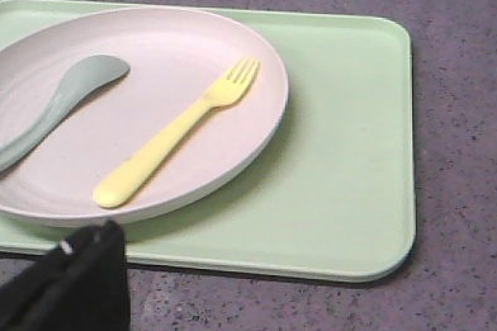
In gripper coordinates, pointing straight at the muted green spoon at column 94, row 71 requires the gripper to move down.
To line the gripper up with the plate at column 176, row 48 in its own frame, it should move 11.3 cm left and 7.2 cm down.
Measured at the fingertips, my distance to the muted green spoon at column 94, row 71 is 38.8 cm.
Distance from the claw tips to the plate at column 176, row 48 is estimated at 40.9 cm.
